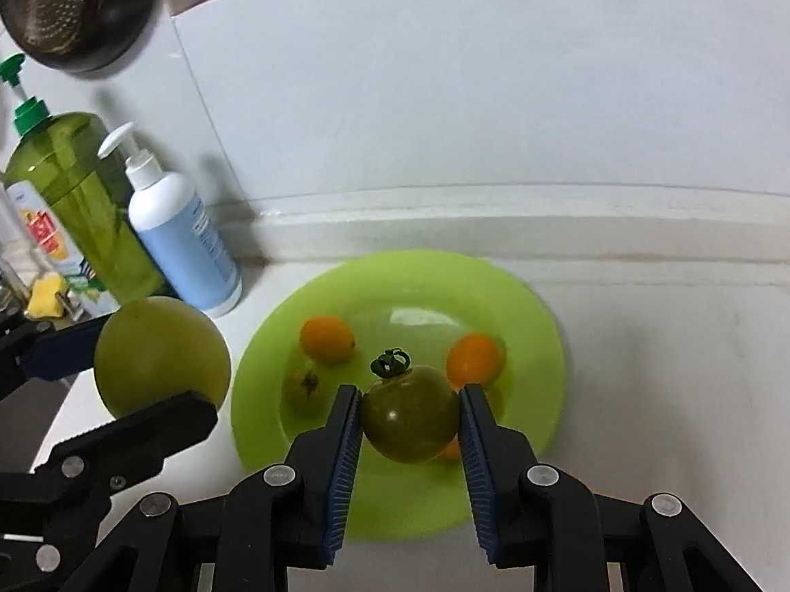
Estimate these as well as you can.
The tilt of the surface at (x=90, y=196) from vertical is 2°.
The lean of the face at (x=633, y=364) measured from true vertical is 90°.
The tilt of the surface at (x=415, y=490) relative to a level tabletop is 19°.
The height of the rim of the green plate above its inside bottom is 1.6 centimetres.
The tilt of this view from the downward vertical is 45°.
